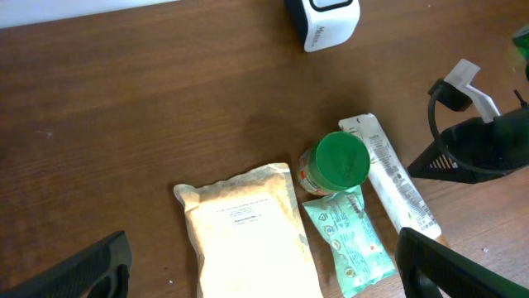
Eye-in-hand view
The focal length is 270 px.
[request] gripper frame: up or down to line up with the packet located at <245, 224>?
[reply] Down.
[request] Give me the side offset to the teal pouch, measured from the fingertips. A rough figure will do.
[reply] 121mm right.
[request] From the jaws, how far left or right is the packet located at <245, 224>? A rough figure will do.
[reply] 24mm left.
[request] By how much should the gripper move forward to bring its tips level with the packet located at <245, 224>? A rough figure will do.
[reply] 181mm.
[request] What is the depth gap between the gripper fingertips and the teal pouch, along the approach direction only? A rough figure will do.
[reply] 156mm.
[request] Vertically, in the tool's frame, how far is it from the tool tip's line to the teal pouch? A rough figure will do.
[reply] 195mm down.
